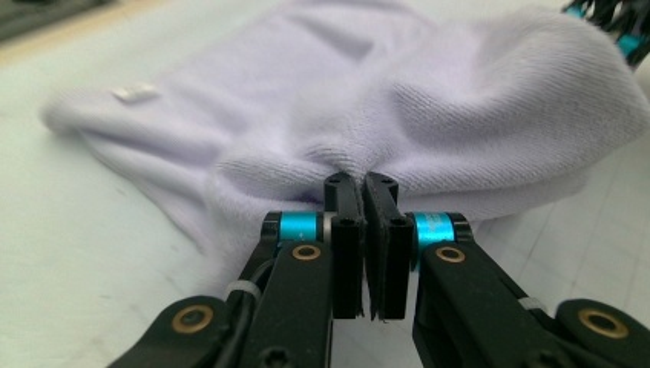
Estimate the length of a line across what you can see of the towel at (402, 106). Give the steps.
Actual size ≈ 25.0 cm
Edge pixels: (128, 177), (618, 52)
Size in pixels = √((618 - 128)² + (177 - 52)²) = 506 px
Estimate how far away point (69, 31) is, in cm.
31.9
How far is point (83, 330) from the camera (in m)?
0.157
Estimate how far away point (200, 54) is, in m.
0.295
